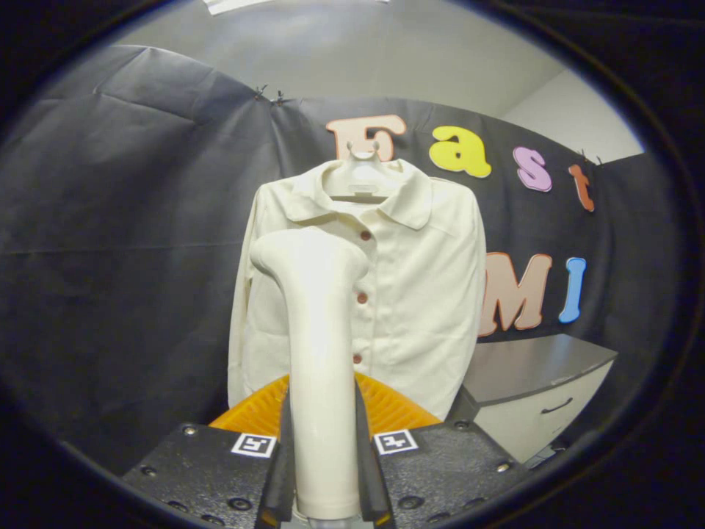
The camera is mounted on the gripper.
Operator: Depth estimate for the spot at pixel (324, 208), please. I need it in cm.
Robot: 34.1
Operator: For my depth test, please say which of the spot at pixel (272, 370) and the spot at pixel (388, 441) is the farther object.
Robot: spot at pixel (272, 370)
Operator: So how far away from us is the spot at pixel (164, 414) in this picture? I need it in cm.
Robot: 28.8
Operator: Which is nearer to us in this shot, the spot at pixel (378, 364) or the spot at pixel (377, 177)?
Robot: spot at pixel (378, 364)
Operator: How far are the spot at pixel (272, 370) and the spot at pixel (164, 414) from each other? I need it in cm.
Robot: 32.3
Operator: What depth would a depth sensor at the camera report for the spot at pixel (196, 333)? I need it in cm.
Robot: 41.4
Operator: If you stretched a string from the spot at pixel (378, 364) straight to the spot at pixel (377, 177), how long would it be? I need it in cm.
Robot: 33.5
